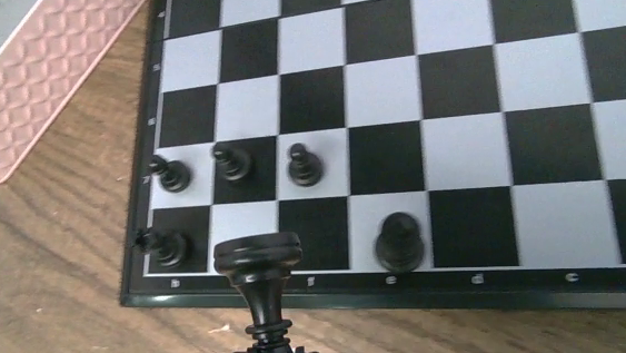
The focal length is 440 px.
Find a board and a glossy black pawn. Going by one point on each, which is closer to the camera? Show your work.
Board: at (451, 87), depth: about 18.4 cm
Glossy black pawn: at (399, 243), depth: about 15.7 cm
Compare the depths: 15.7 < 18.4
Answer: glossy black pawn
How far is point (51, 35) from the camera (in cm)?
23.3
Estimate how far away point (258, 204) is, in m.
0.20
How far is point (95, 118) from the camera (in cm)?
25.6
